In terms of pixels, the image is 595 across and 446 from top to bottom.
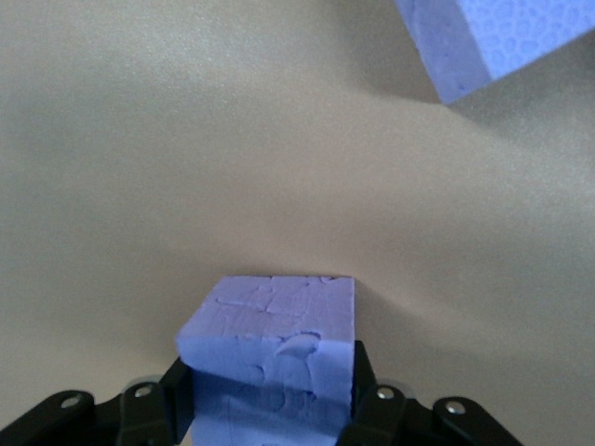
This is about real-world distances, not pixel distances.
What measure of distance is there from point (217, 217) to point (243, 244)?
18 millimetres

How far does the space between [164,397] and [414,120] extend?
13.8 cm

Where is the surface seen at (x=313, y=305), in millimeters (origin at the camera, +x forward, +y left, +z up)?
(146, -6, -33)

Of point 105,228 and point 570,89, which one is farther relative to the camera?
point 105,228

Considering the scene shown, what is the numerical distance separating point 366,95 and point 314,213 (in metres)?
0.06

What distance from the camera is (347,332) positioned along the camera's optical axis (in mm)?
125

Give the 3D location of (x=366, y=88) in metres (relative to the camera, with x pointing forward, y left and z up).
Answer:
(0.154, -0.029, 0.056)

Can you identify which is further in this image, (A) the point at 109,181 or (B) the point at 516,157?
(A) the point at 109,181

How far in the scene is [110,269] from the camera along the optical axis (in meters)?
0.19

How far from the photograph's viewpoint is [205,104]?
16.5 cm

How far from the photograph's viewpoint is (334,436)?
127mm

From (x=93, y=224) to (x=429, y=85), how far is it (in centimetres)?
17.0

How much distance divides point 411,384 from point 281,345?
92 mm

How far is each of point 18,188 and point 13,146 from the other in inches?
0.80

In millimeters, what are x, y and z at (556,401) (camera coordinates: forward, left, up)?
(172, -122, -84)

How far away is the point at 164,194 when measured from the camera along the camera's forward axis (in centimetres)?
17.7

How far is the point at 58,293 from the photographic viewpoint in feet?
0.65

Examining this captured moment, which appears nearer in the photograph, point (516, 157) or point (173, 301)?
point (516, 157)

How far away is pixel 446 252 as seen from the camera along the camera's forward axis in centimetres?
16.4

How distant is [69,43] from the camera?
0.551 feet

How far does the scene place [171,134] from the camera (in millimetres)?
170
